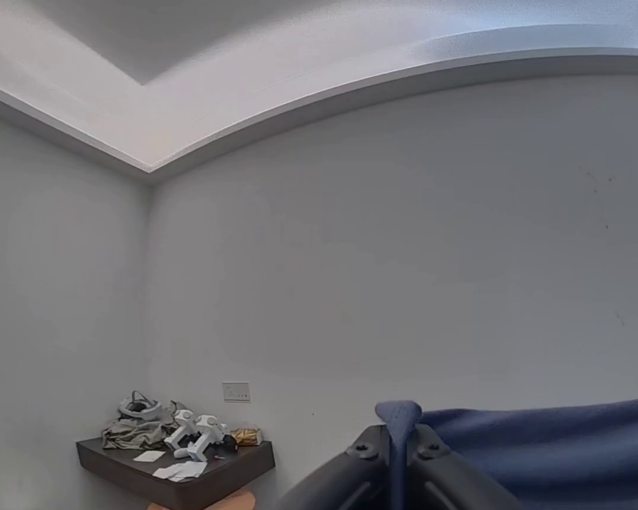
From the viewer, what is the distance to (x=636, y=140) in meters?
0.987

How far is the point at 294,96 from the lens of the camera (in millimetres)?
1704

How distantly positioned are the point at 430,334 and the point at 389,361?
20.3cm

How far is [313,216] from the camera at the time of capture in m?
1.595

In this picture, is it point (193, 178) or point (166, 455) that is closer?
point (166, 455)

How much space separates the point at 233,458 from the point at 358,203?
1.252m

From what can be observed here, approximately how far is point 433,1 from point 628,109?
3.544ft

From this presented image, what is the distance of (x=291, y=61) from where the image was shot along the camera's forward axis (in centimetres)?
165.1

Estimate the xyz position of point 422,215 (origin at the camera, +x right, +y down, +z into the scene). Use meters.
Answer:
(0.430, -0.172, 1.365)

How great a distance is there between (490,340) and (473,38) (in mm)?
1463

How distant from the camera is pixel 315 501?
0.063 metres

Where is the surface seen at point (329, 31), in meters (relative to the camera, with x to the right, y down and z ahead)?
(-0.009, -1.122, 1.469)

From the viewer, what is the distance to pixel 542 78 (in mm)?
1242

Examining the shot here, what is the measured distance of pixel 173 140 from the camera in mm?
2066

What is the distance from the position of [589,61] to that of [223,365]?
7.839ft

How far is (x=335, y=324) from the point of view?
1.436 m

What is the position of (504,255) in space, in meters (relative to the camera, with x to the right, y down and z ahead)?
(0.724, -0.007, 1.181)

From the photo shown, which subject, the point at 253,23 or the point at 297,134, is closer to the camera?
the point at 253,23

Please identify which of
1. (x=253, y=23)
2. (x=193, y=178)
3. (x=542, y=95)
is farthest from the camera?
(x=193, y=178)

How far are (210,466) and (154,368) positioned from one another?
970 millimetres

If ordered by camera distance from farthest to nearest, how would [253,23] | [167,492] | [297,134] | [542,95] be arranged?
[297,134], [253,23], [542,95], [167,492]

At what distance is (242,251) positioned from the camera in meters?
1.736

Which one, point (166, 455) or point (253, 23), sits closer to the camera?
point (166, 455)
